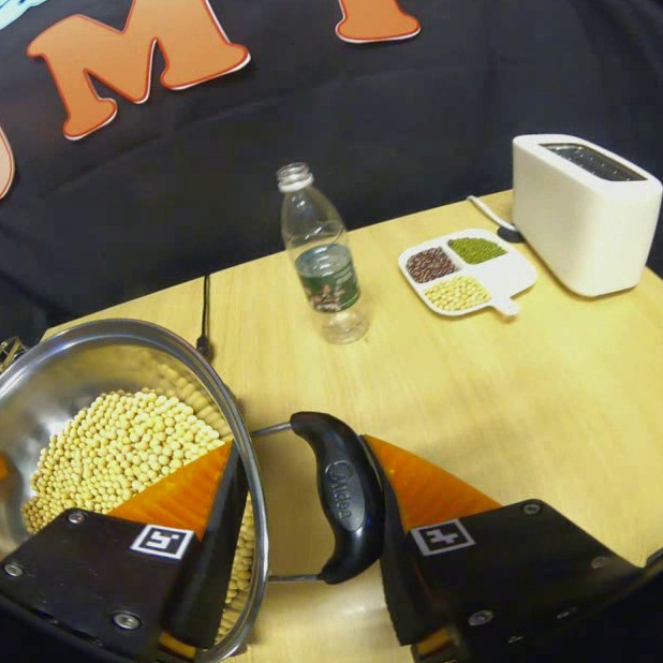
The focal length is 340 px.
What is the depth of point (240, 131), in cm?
50.1
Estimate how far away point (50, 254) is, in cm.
57.9
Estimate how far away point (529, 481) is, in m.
0.184
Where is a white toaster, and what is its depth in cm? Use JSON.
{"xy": [569, 195], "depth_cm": 25.7}
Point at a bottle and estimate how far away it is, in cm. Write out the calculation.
Pixel: (311, 222)
Opposite edges: (294, 262), (346, 244)
Size in the image = √((346 − 294)² + (262 − 244)²) = 55 px
Physical size ≈ 5.1 cm
Distance = focal length × physical size / size in the image = 340 × 5.1 / 55 = 31.5 cm
